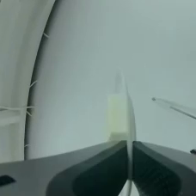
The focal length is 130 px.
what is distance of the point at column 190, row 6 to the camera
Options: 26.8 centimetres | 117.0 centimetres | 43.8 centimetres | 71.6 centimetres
71.6 centimetres
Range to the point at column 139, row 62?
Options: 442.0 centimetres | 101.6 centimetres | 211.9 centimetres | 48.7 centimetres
101.6 centimetres
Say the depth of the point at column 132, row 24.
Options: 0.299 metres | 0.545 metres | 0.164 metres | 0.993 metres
0.993 metres
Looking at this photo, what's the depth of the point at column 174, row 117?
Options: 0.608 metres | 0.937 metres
0.937 metres
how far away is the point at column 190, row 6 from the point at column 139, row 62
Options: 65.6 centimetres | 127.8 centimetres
65.6 centimetres
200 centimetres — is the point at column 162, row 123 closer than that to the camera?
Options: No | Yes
Yes
